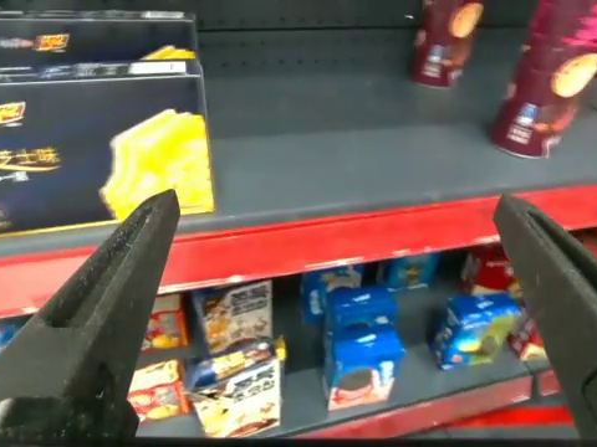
Question: Which has the larger distance to the camera, the cans seen at <547, 75> or the dark blue box seen at <55, 148>?
A. the cans
B. the dark blue box
Answer: A

Question: Let me know how far beyond the point at <474, 189> the point at <330, 123> sits along the viewing direction.
A. 0.8 in
B. 3.1 in
C. 1.6 in
Answer: B

Question: please estimate depth for the point at <494, 355>
A. 26.8 in
B. 93.6 in
C. 50.1 in
Answer: A

Question: which one closer to camera, the point at <92, 241> or the point at <516, 57>?
A. the point at <516, 57>
B. the point at <92, 241>
Answer: B

Question: Depth-wise, which is further back, the point at <498, 81> or the point at <453, 201>?
A. the point at <453, 201>
B. the point at <498, 81>
Answer: B

Question: I need the actual distance from the point at <516, 57> to the dark blue box seen at <55, 148>, not the on-screen one.
A. 25.2 in
B. 45.8 in
Answer: A

